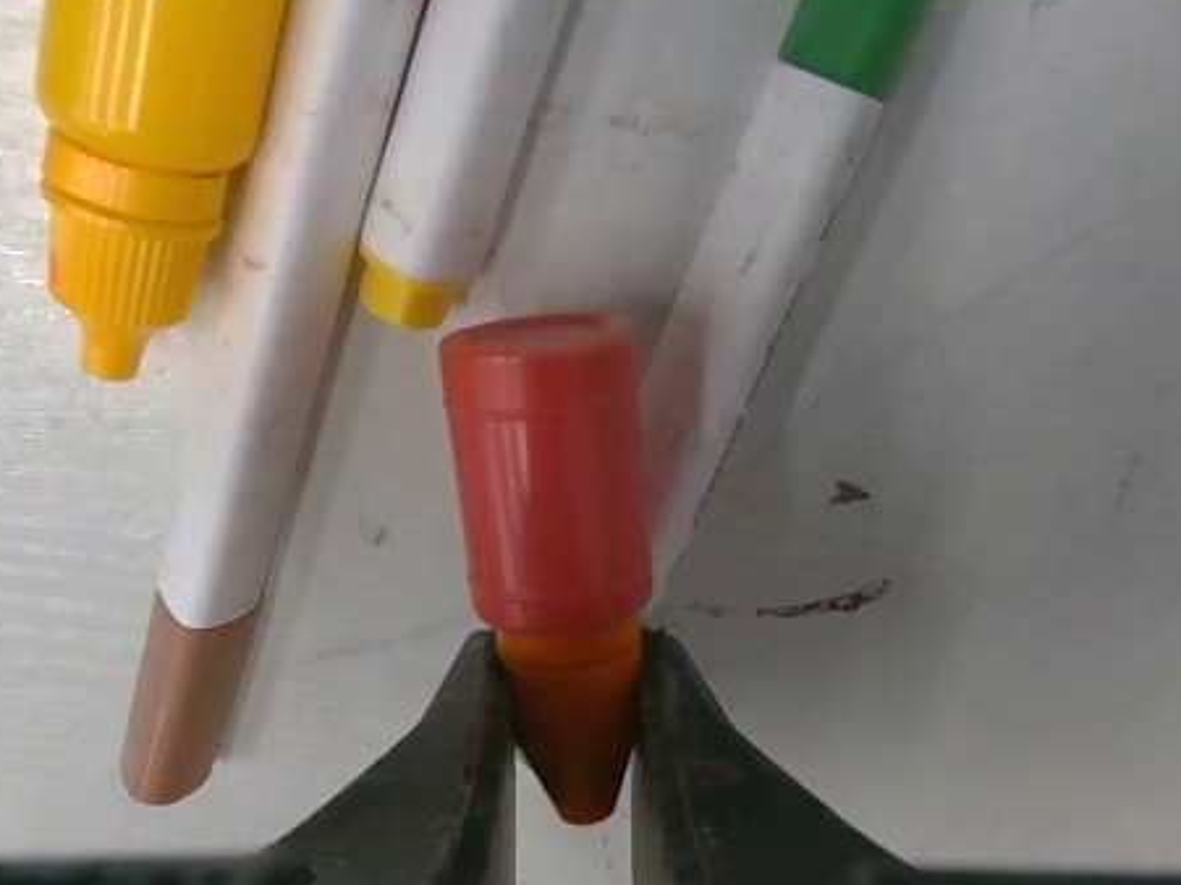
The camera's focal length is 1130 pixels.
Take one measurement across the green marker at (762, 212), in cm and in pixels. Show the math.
Physical span ≈ 1.2 cm
Edge pixels: (720, 195), (822, 237)
Apparent span = √((822 − 720)² + (237 − 195)²) = 110 px
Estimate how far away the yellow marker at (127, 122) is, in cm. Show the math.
Physical span ≈ 1.9 cm
Edge pixels: (44, 114), (258, 137)
Apparent span = √((258 − 44)² + (137 − 114)²) = 215 px
Depth = focal length × physical span / apparent span = 1130 × 1.9 / 215 = 10.0 cm
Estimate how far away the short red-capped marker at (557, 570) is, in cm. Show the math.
Physical span ≈ 1.9 cm
Edge pixels: (469, 582), (650, 558)
Apparent span = √((650 − 469)² + (582 − 558)²) = 183 px
Depth = focal length × physical span / apparent span = 1130 × 1.9 / 183 = 11.7 cm
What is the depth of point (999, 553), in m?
0.15
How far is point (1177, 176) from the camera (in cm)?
12.9
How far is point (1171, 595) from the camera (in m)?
0.15
